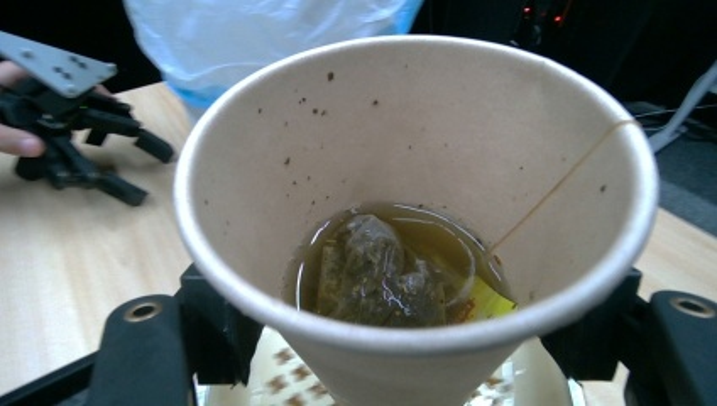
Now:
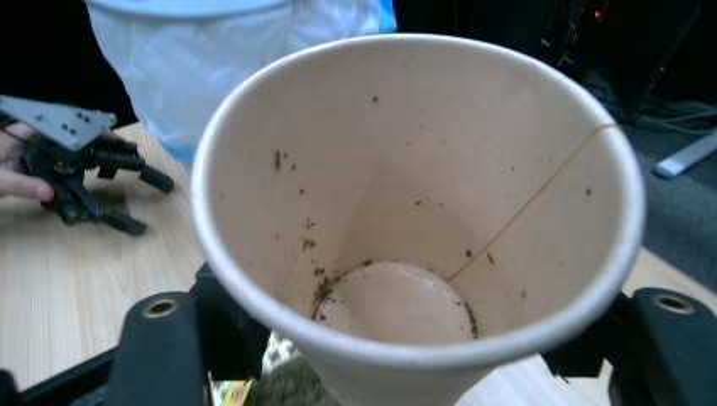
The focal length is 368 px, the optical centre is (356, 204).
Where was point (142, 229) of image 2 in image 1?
[141, 198]
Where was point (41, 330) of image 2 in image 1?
[26, 310]
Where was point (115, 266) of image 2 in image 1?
[111, 239]
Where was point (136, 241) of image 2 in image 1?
[133, 211]
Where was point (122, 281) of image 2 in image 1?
[121, 254]
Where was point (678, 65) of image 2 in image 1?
[631, 68]
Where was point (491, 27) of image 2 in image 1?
[462, 27]
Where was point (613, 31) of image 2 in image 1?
[572, 35]
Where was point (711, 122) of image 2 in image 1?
[660, 120]
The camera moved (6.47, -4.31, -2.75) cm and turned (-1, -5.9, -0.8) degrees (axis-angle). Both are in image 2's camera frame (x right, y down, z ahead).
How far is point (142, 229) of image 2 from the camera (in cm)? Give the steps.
Same point in image 1: (141, 198)
Lens distortion: small
With the camera's turn undone = (141, 198) rotated by (1, 5.9, 0.8) degrees = (189, 189)
Shift in x = 189 − 142 = 47 px
Pixels from centre = 189 − 356 = -167 px
Depth = (focal length × move right − pixels from centre × move ahead) / shift = (368 × 6.47 − (-167) × (-2.75)) / 47 = (2380.96 − 459.25) / 47 = 1921.71 / 47 = 40.9 cm
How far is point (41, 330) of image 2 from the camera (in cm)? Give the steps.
Same point in image 1: (26, 310)
Lens distortion: small
With the camera's turn undone = (26, 310) rotated by (1, 5.9, 0.8) degrees = (89, 291)
Shift in x = 89 − 41 = 48 px
Pixels from centre = 89 − 356 = -267 px
Depth = (focal length × move right − pixels from centre × move ahead) / shift = (368 × 6.47 − (-267) × (-2.75)) / 48 = (2380.96 − 734.25) / 48 = 1646.71 / 48 = 34.3 cm
